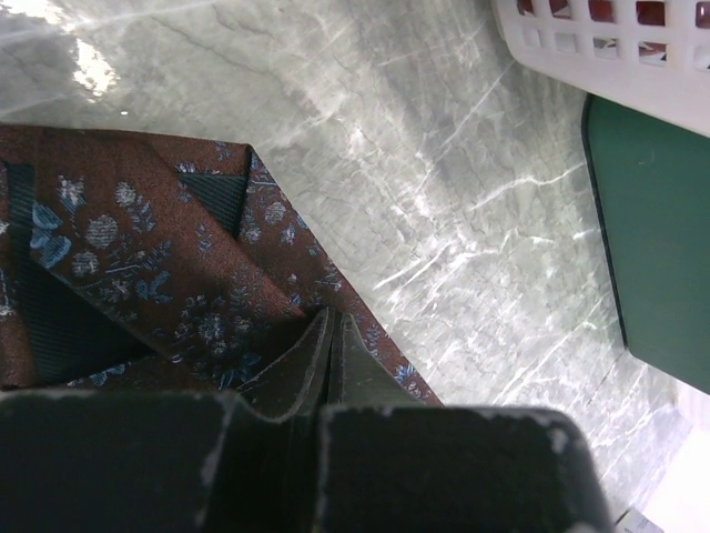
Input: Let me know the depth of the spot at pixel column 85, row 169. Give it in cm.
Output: The spot at pixel column 85, row 169 is at a depth of 9.3 centimeters.
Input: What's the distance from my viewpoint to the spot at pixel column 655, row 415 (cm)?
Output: The spot at pixel column 655, row 415 has a depth from the camera of 56.2 centimeters.
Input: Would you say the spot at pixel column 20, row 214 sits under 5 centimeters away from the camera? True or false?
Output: false
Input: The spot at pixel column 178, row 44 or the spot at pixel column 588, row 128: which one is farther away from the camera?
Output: Comparing the spot at pixel column 178, row 44 with the spot at pixel column 588, row 128, the object at greater depth is the spot at pixel column 588, row 128.
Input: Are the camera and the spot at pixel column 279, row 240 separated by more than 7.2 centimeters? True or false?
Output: true
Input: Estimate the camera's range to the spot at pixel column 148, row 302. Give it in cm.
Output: The depth of the spot at pixel column 148, row 302 is 10.7 centimeters.
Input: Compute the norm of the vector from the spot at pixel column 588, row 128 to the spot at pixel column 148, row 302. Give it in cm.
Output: The real-world distance between the spot at pixel column 588, row 128 and the spot at pixel column 148, row 302 is approximately 21.4 centimeters.
